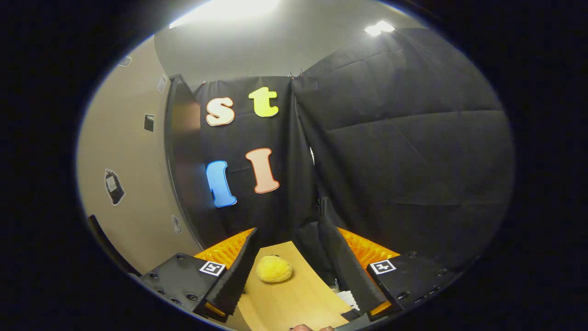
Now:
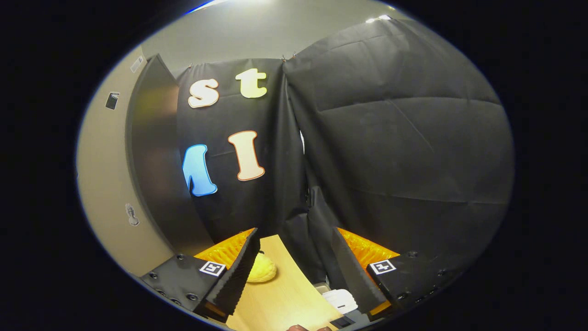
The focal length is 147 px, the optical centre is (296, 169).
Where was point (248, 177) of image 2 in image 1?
[264, 190]
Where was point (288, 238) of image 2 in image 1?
[301, 245]
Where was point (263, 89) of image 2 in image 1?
[275, 108]
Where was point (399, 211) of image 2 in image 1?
[399, 216]
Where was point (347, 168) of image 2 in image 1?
[353, 180]
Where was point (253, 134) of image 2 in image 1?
[268, 151]
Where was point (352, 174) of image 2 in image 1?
[357, 186]
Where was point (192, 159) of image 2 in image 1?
[214, 174]
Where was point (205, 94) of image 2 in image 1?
[222, 113]
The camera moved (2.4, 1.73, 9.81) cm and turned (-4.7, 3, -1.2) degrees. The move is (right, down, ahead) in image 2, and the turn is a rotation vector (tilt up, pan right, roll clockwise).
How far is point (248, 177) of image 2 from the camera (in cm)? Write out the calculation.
Same point in image 1: (264, 190)
Lens distortion: small
Corrected for the turn = (264, 190) rotated by (4.7, -3, 1.2) degrees = (256, 177)
Shift in x = 256 - 248 = 8 px, too small to triangulate
Depth ≈ 80.6 cm
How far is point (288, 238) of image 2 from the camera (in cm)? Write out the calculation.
Same point in image 1: (301, 245)
Lens distortion: too large to triangulate
Depth ≈ 90.0 cm
